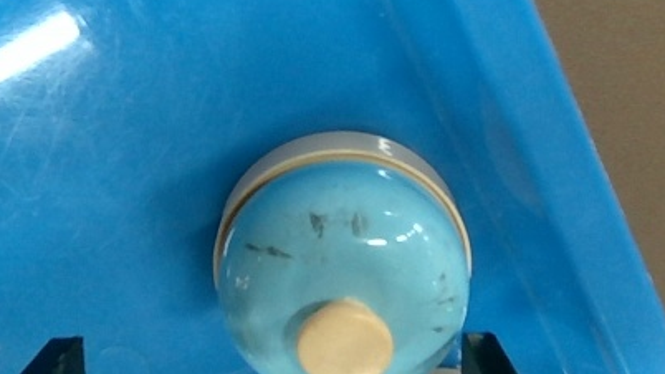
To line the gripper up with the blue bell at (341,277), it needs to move 0.6 inches right.
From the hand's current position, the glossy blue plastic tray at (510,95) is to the right.
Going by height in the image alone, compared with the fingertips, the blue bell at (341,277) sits higher.
